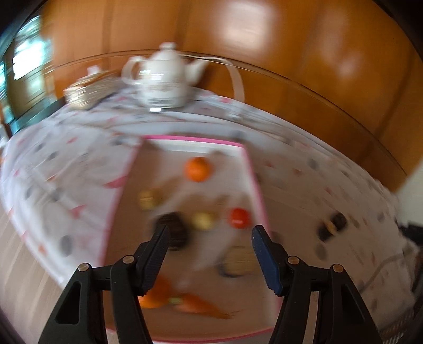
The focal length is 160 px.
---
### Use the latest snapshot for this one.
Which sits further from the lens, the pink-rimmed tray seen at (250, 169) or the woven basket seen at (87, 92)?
the woven basket

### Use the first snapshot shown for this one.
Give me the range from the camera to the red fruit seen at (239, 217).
20.5 cm

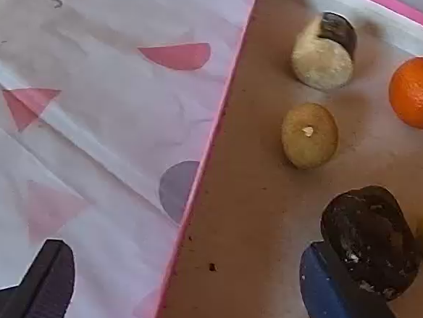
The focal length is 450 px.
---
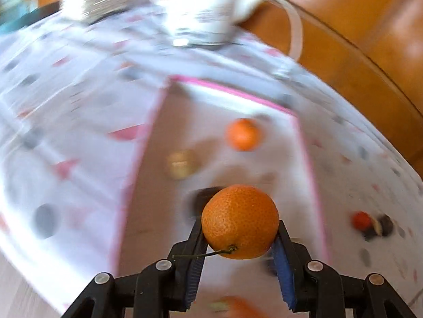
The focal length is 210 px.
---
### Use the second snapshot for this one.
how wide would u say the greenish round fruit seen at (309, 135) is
2.5 cm

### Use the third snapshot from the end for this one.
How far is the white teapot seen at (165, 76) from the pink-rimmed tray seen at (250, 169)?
31.4 cm

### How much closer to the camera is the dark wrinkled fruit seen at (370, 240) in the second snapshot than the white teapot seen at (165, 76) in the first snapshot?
19.2 cm

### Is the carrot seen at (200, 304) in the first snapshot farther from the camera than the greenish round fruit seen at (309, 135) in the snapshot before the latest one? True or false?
false

